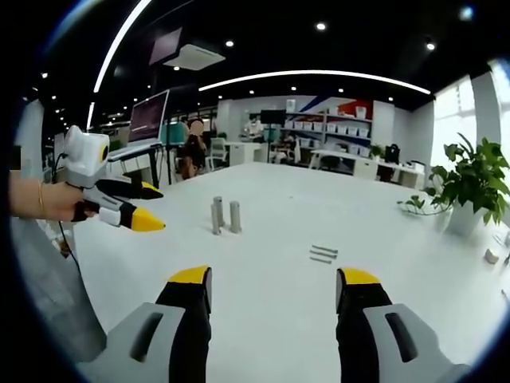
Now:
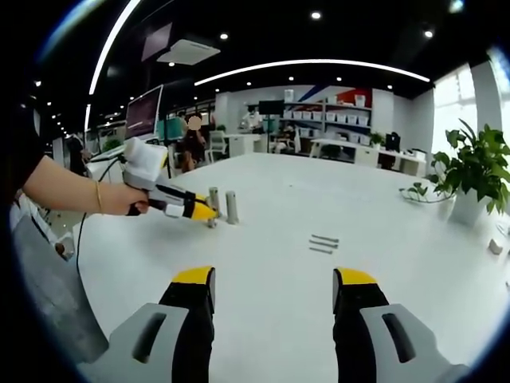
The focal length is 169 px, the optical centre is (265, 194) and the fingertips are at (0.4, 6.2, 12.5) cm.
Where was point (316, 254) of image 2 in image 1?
[316, 263]
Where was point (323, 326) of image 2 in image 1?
[322, 331]
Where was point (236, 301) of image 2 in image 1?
[236, 306]
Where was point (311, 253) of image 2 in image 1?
[311, 262]
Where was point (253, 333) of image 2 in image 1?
[253, 337]
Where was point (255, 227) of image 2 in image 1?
[257, 235]
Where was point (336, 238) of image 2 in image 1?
[335, 249]
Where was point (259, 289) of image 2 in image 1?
[260, 295]
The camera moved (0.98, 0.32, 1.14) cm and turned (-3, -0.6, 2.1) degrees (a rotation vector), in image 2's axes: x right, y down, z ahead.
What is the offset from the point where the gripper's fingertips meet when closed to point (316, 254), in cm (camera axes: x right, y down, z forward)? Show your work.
In image 1: (316, 263)
Lens distortion: small
Without the rotation = (316, 263) rotated by (3, 0.6, -2.1) degrees = (319, 251)
Disparity in x = 319 - 316 = 3 px, too small to triangulate
Depth by eye: about 25.5 cm
Right of the camera: about 8.3 cm
Down from the camera: about 9.7 cm
Offset = (right, down, depth) - fingertips = (8.3, 9.7, 25.5) - (0.4, 6.2, 12.5) = (7.9, 3.5, 13.0) cm
If I closed now, would that point be between the fingertips? no
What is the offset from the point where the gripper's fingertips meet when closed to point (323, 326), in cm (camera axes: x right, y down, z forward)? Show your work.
In image 1: (322, 331)
Lens distortion: too large to triangulate
Depth by eye: about 13.7 cm
Right of the camera: about 6.4 cm
Down from the camera: about 14.7 cm
Offset = (right, down, depth) - fingertips = (6.4, 14.7, 13.7) - (0.4, 6.2, 12.5) = (6.0, 8.5, 1.2) cm
If I closed now, would that point be between the fingertips? no
